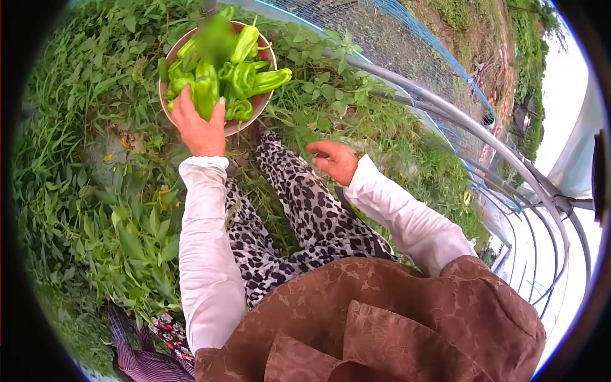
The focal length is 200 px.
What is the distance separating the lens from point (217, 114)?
0.917ft

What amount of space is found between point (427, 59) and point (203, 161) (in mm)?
1990

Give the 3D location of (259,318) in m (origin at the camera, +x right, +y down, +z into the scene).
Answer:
(-0.064, 0.176, 0.194)

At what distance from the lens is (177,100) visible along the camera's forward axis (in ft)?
0.836

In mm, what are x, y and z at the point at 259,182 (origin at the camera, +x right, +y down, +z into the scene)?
(-176, 14, 660)

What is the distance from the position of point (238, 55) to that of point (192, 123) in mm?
189

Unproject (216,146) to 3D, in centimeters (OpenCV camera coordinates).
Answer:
(-14.7, -5.0, 27.7)

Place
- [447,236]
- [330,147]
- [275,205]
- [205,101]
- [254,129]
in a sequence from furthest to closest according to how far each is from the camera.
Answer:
[254,129]
[275,205]
[330,147]
[205,101]
[447,236]

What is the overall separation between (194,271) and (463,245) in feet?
1.308

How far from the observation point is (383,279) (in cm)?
21.6

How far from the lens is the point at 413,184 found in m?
1.288

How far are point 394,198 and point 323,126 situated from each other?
0.387 m

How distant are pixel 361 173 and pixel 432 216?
15.5 cm

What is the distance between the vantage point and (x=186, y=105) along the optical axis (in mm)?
250

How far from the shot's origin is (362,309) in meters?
0.146

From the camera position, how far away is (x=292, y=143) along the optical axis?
818mm

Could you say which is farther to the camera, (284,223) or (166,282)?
(284,223)

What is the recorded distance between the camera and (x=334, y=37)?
438mm

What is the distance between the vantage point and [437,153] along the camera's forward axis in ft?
5.055

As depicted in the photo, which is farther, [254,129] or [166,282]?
[254,129]

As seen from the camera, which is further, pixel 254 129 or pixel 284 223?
pixel 254 129

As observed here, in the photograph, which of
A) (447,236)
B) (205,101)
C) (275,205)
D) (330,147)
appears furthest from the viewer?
(275,205)

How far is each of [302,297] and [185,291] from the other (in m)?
0.173
